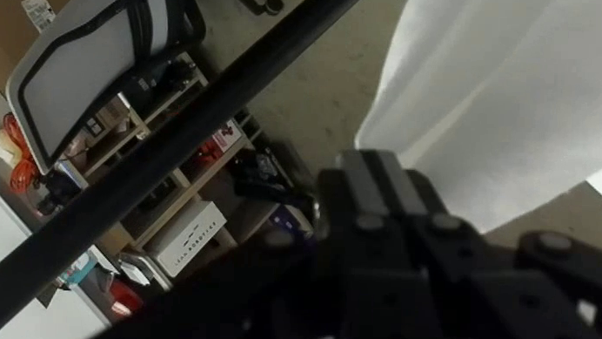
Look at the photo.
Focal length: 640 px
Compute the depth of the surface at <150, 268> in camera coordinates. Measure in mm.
about 3887 millimeters
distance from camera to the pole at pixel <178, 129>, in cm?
about 39.4 centimeters
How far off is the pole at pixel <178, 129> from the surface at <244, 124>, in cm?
about 343.1 centimeters
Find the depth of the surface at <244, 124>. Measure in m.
about 3.805 meters
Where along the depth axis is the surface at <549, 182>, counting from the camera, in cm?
about 19.7 centimeters
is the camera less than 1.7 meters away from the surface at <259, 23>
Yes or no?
no
